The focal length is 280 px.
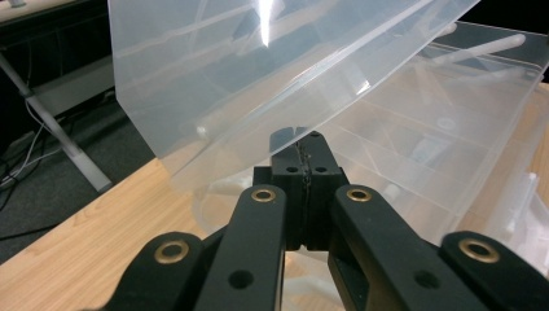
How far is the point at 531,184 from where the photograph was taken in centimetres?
20.4

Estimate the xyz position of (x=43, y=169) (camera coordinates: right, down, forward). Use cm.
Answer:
(-118.2, 6.8, 142.4)

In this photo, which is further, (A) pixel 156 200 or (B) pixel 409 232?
(A) pixel 156 200

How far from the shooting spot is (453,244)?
0.059m

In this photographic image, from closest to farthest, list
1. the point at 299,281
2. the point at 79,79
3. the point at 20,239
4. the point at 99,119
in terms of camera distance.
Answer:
the point at 299,281, the point at 20,239, the point at 79,79, the point at 99,119

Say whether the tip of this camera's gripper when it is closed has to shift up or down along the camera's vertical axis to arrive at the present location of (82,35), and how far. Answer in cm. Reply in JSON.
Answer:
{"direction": "up", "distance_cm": 67.1}

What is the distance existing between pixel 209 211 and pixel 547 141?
440mm

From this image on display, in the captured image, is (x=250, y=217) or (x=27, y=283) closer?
(x=250, y=217)

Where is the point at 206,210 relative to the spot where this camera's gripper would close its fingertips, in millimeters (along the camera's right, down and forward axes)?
(-90, 62, 219)

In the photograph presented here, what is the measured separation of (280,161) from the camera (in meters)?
0.095

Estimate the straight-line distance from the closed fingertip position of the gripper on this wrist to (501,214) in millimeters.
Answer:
169

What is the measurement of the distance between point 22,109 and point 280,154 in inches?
78.56

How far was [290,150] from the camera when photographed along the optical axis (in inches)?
4.03

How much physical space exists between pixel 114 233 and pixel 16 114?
5.647 ft

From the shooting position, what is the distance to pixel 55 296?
0.278 metres

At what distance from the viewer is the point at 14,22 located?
0.734 metres

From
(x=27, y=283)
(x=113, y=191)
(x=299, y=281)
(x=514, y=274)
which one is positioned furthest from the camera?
(x=113, y=191)

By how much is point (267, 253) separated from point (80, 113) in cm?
209.7

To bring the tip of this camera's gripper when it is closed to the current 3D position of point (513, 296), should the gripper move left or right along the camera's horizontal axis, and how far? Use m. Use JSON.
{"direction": "right", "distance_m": 0.031}

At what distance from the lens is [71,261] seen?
12.00 inches

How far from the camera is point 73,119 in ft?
5.657

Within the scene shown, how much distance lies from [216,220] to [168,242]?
0.867ft

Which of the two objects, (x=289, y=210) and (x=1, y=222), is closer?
(x=289, y=210)

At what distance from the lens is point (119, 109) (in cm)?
177.3

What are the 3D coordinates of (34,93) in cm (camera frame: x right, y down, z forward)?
(-103.9, -26.7, 120.4)

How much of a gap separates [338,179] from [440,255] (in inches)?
1.36

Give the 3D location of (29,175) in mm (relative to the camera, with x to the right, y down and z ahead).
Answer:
(-1231, 99, 1398)
